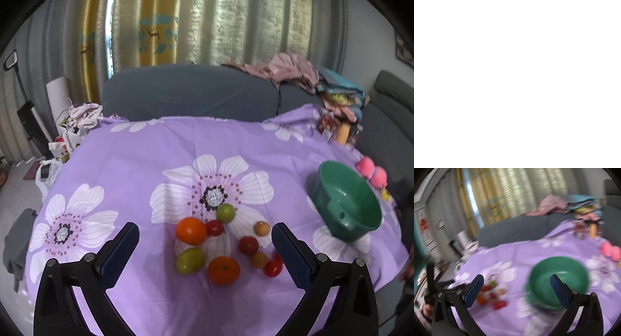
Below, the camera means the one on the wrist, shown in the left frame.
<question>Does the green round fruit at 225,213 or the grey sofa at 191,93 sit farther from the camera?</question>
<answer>The grey sofa sits farther back.</answer>
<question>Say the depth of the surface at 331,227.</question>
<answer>Somewhere near 21 cm.</answer>
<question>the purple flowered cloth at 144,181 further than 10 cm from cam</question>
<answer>yes</answer>
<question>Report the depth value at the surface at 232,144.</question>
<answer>Roughly 43 cm from the viewpoint.</answer>
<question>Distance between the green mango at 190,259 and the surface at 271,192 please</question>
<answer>About 20 cm apart.</answer>
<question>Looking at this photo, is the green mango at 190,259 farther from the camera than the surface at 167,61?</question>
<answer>no</answer>
